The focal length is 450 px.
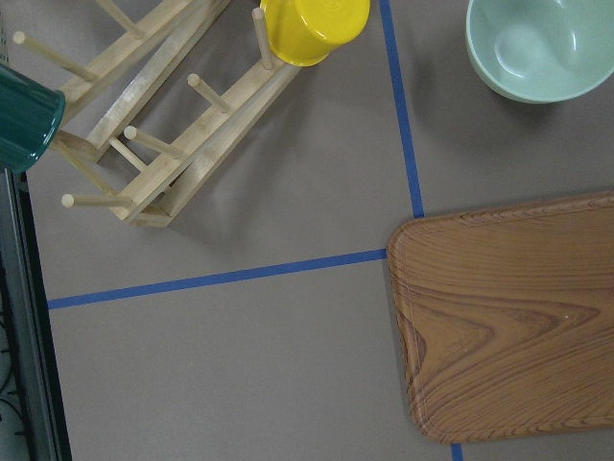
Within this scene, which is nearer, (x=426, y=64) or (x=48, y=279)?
(x=426, y=64)

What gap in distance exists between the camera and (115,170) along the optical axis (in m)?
0.464

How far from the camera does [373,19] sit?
437 millimetres

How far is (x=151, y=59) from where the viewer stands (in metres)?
0.453

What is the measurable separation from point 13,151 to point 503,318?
428mm

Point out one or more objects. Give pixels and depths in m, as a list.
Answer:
- wooden rack (192, 141): 0.374 m

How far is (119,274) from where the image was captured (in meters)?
0.462

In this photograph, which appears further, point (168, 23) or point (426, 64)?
point (426, 64)

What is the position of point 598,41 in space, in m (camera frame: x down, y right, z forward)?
(-0.166, 0.252, 0.384)

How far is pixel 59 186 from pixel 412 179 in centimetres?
36.5

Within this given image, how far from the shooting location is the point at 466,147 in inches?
16.85

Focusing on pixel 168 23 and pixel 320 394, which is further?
pixel 320 394

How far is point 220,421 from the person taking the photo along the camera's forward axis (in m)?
0.450

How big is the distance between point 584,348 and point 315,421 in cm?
26.0

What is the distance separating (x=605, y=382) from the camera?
1.317 feet

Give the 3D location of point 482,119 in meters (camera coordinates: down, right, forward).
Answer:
(-0.109, 0.167, 0.427)

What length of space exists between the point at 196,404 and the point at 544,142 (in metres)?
0.426

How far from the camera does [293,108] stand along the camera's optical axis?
445 mm
